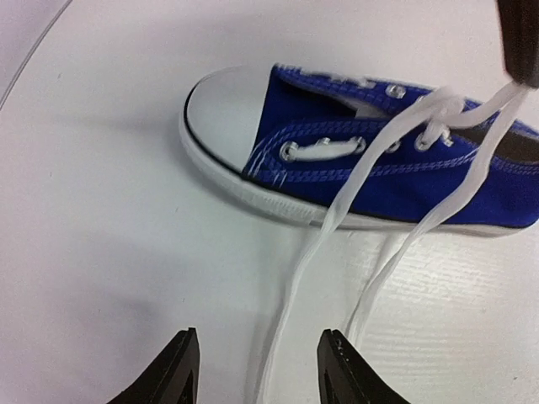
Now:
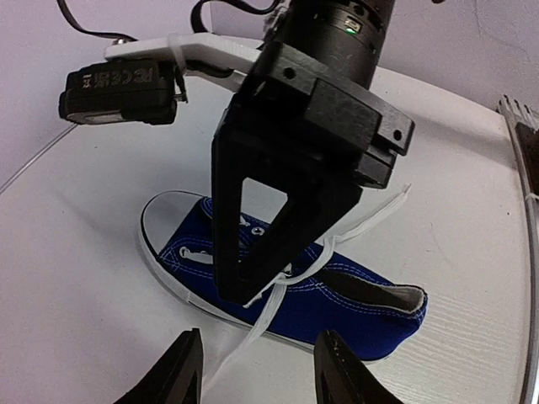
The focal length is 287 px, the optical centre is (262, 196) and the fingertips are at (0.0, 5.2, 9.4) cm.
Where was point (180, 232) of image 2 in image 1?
[270, 123]
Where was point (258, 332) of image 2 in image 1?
[424, 230]
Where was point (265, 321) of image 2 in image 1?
[440, 215]
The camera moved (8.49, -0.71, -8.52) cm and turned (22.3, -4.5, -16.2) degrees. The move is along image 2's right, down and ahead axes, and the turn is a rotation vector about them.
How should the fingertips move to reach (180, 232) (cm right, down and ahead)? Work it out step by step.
Match in image 1: (270, 123)
Lens distortion: small
Without the rotation = (270, 123) rotated by (-22.3, 4.5, 16.2) degrees = (296, 243)
Parallax in x = 296 - 180 = 116 px
Pixels from centre = 296 - 262 = 34 px
Depth = (focal length × move right - pixels from centre × move ahead) / parallax = (287 × 8.49 - 34 × (-8.52)) / 116 = (2436.63 - (-289.68)) / 116 = 2726.31 / 116 = 23.5 cm
Right of the camera ≈ -6.9 cm
Down from the camera ≈ 3.0 cm
From the fingertips = (right, down, depth) - fingertips = (-6.9, 3.0, 23.5) - (0.0, 5.2, 9.4) = (-6.9, -2.2, 14.1) cm
Is that point where the fingertips would close? no
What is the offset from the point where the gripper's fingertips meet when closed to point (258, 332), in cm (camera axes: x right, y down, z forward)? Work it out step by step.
Match in image 1: (424, 230)
Lens distortion: large, but it mostly cancels out here
Without the rotation = (424, 230) rotated by (-22.3, 4.5, 16.2) degrees = (450, 422)
Parallax in x = 450 - 258 = 192 px
Pixels from centre = 450 - 262 = 188 px
Depth = (focal length × move right - pixels from centre × move ahead) / parallax = (287 × 8.49 - 188 × (-8.52)) / 192 = (2436.63 - (-1601.76)) / 192 = 4038.39 / 192 = 21.0 cm
Right of the camera ≈ -0.2 cm
Down from the camera ≈ 10.8 cm
From the fingertips = (right, down, depth) - fingertips = (-0.2, 10.8, 21.0) - (0.0, 5.2, 9.4) = (-0.2, 5.6, 11.6) cm
Is that point where the fingertips would close? no
